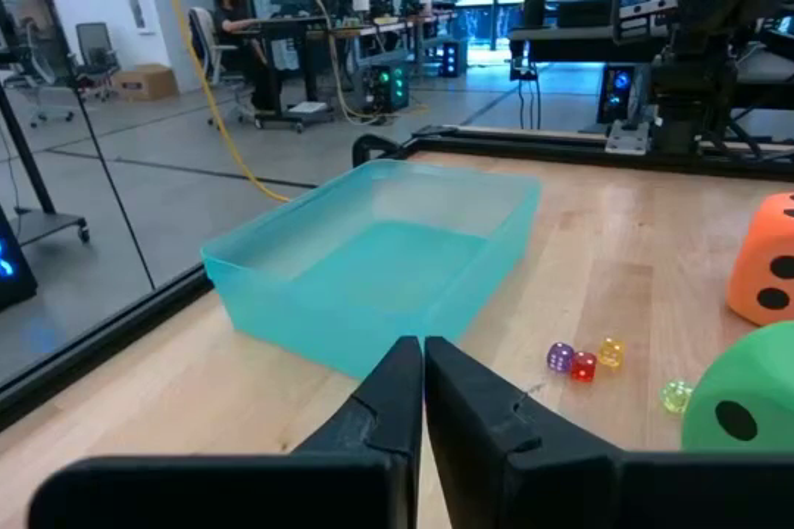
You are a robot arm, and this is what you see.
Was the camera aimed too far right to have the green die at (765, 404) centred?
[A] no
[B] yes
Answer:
[A]
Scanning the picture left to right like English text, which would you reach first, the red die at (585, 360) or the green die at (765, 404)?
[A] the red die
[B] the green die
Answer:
[A]
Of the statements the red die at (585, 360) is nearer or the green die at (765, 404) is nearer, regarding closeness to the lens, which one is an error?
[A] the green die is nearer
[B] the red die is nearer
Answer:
[B]
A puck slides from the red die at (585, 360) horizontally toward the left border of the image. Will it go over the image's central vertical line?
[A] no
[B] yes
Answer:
[B]
